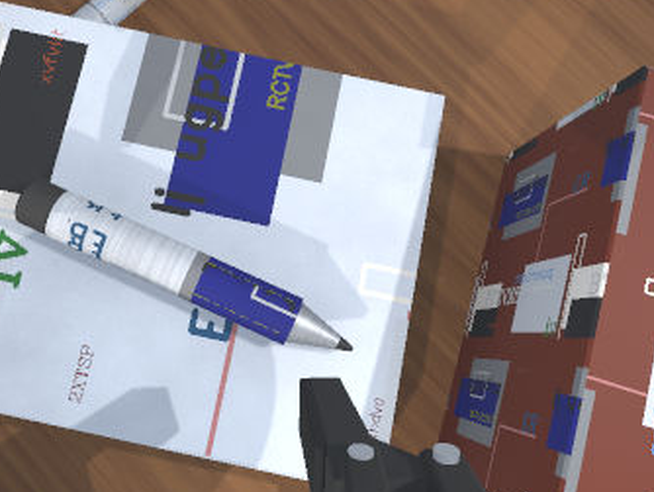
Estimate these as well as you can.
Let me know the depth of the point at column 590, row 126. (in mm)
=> 196 mm
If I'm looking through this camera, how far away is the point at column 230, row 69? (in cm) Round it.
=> 22 cm
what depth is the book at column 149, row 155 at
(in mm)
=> 214 mm
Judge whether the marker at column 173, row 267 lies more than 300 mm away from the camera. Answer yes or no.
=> no
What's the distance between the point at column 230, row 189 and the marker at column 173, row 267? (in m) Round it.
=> 0.04 m
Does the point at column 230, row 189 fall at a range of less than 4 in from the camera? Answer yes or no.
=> no
